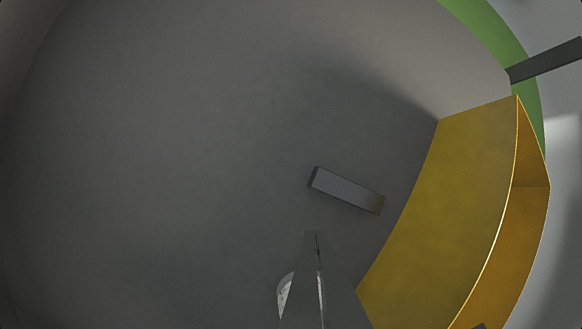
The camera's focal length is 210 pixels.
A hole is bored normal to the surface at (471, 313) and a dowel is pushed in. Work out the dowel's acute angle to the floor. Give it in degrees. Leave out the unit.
0
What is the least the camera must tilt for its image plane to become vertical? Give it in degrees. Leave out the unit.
81
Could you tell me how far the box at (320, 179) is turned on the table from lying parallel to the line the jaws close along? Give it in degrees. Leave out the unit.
23
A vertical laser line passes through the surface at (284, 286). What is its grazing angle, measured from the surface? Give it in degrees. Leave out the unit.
0
